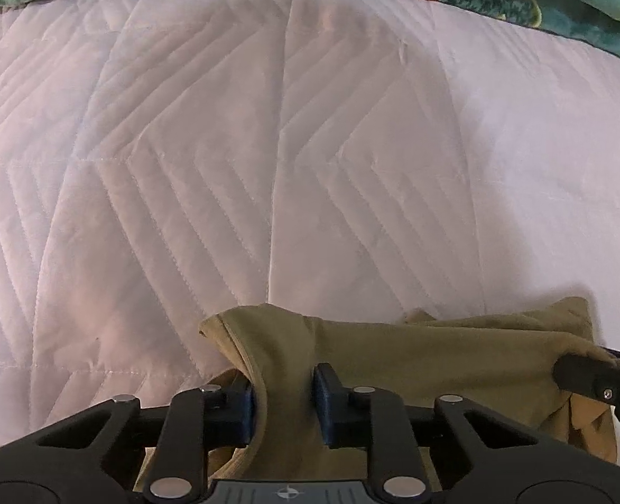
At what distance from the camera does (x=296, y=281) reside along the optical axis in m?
0.208

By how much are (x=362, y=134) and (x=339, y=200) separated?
0.177 ft

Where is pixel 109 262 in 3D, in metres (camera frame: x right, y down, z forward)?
(-0.108, 0.004, 0.195)

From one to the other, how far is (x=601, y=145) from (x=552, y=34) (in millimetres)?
160

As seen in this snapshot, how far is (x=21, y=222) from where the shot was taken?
19.4cm

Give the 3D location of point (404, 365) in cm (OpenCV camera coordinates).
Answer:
(4.4, 5.3, 17.7)

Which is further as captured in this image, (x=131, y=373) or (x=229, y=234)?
(x=229, y=234)

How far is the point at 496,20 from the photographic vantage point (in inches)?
13.26

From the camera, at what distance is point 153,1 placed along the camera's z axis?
0.267m

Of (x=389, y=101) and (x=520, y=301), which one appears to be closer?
(x=520, y=301)

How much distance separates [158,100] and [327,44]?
5.26 inches

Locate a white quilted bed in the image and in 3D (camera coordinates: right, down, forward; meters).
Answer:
(188, 149), at (-0.072, -0.062, 0.225)

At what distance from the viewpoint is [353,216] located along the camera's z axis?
22.7 cm

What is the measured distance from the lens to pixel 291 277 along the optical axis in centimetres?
20.9

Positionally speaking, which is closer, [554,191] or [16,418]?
[16,418]

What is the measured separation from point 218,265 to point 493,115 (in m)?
0.241

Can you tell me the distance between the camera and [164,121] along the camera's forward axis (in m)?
0.230

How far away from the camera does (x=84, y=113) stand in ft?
0.735

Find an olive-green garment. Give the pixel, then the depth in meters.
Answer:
(427,362), 0.179 meters
